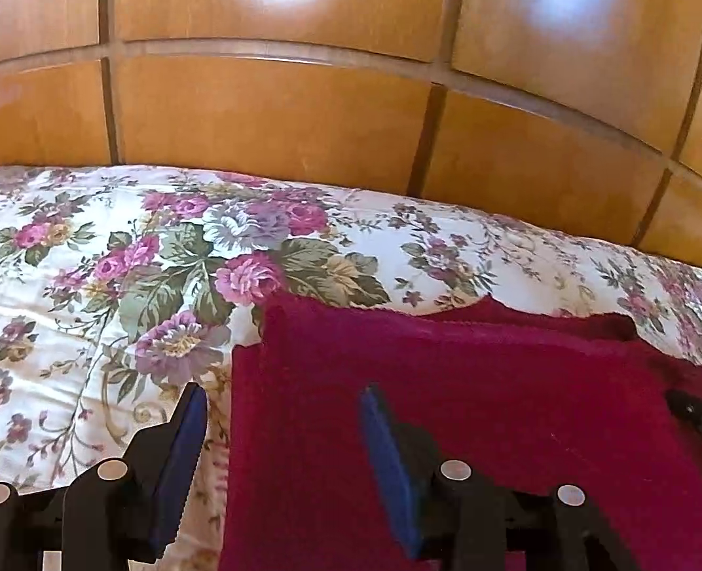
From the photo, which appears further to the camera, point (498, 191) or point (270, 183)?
point (498, 191)

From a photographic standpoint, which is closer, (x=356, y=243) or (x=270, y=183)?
(x=356, y=243)

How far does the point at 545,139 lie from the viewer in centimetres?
44.1

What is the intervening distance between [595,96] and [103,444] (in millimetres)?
589

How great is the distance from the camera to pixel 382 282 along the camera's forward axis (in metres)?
0.299

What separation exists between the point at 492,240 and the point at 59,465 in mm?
385

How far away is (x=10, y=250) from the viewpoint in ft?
0.806

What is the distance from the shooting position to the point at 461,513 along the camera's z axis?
6.6cm

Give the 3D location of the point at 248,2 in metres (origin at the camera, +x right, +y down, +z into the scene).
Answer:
(-0.095, -0.301, 0.339)

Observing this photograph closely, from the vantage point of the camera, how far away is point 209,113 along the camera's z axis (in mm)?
418

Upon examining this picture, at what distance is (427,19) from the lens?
0.358m

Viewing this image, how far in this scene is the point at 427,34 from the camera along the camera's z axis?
369 millimetres

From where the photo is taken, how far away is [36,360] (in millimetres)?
185

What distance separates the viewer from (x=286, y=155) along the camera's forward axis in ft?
1.493

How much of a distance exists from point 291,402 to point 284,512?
5.9 cm

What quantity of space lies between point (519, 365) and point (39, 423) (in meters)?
0.284

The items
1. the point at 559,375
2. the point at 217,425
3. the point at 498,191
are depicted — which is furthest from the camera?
the point at 498,191

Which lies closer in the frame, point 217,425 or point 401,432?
point 401,432

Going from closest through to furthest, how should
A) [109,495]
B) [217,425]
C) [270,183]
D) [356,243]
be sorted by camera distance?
[109,495], [217,425], [356,243], [270,183]

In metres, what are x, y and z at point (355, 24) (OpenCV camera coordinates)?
(0.016, -0.275, 0.362)

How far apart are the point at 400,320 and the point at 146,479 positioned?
18.6cm

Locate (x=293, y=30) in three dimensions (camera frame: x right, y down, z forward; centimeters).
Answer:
(-5.1, -27.2, 36.4)

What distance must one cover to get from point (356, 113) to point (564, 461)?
392 mm
